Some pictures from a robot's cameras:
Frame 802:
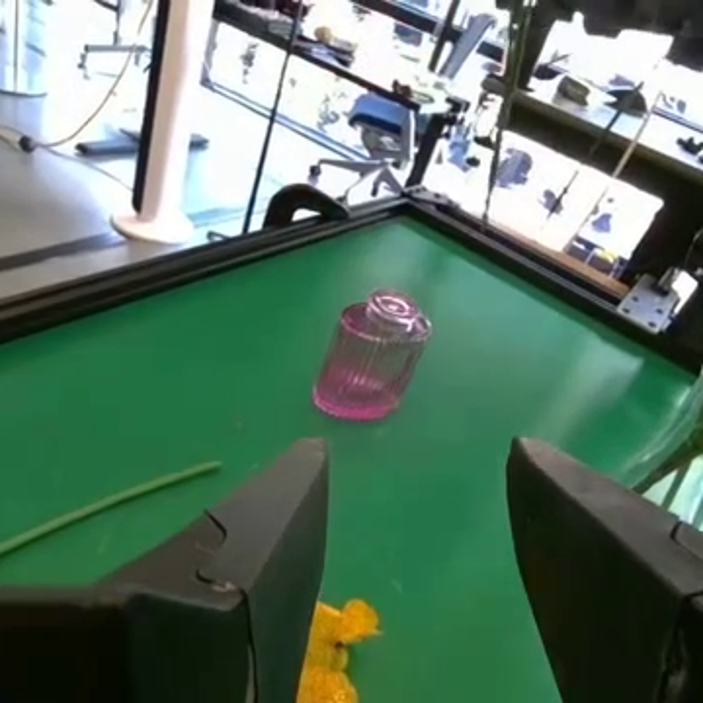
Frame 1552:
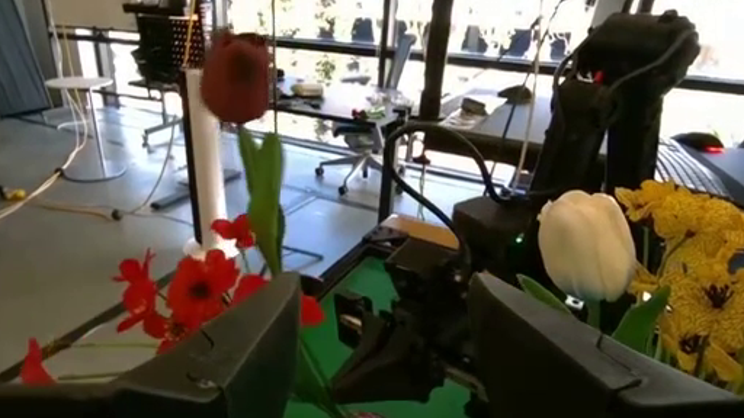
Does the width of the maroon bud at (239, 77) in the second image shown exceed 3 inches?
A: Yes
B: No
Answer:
B
